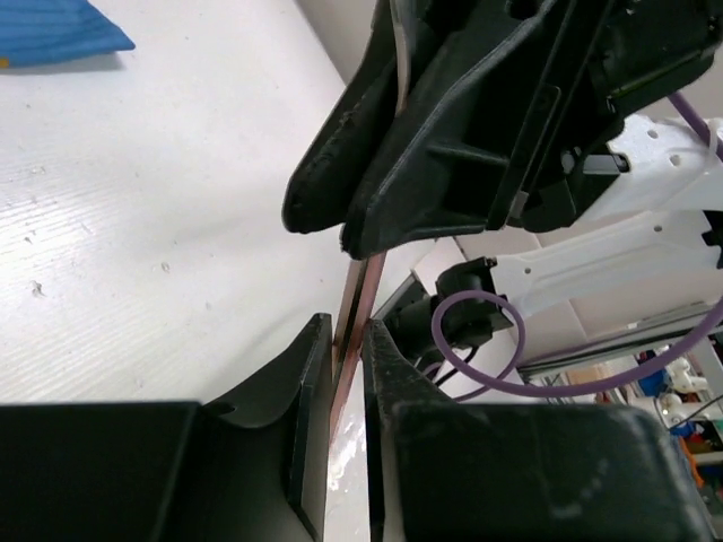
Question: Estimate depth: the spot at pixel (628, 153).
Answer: about 27.7cm

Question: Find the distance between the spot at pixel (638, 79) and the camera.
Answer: about 19.4cm

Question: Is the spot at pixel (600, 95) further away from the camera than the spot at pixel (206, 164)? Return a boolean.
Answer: false

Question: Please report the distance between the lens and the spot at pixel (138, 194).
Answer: about 35.7cm

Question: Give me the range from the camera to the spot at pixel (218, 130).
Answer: about 45.8cm

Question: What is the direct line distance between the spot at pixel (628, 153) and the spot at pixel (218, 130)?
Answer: about 37.4cm

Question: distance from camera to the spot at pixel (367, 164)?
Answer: about 12.5cm

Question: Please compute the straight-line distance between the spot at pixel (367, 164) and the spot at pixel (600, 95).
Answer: about 14.1cm

